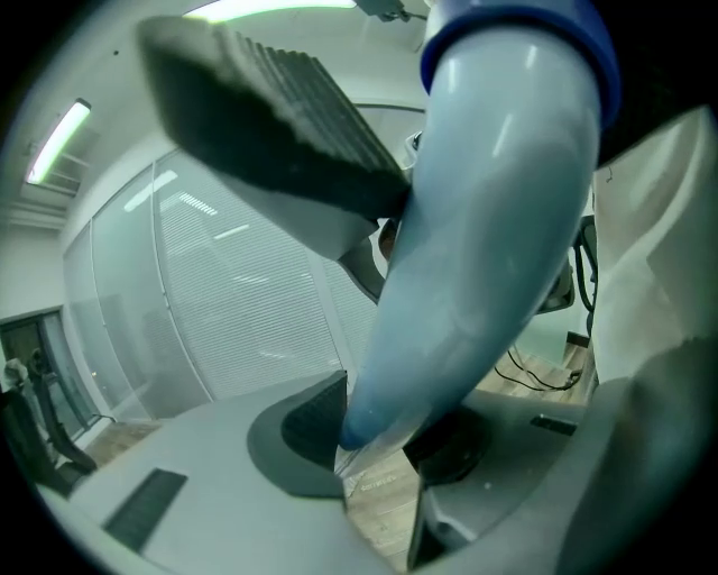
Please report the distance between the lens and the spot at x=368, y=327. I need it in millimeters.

1295 millimeters

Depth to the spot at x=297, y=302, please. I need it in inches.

45.3 inches

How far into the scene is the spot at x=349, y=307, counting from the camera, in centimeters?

124.3 centimeters

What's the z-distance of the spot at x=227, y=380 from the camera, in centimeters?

107.3 centimeters

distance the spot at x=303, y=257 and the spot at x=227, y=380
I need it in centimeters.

120.5 centimeters

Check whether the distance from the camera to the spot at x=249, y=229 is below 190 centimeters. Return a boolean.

True

